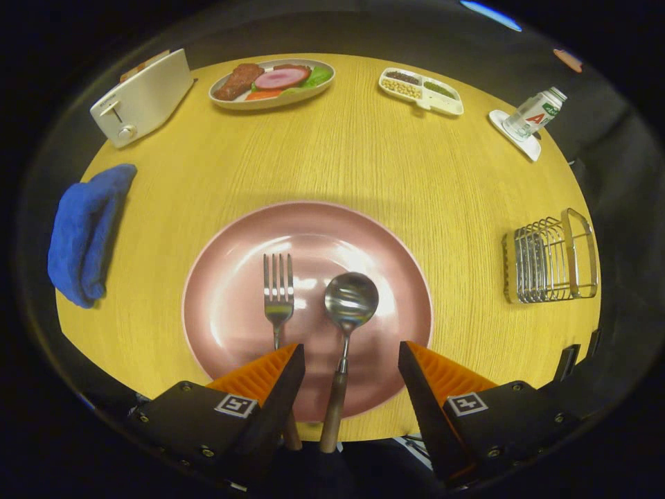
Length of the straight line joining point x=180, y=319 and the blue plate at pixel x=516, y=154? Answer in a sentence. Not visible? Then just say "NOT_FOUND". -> NOT_FOUND
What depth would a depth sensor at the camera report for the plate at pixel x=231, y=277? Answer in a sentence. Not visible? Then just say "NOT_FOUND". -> Relative to the camera, the plate at pixel x=231, y=277 sits at a depth of 179 millimetres.
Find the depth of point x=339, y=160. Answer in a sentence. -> Point x=339, y=160 lies at roughly 235 millimetres from the camera.
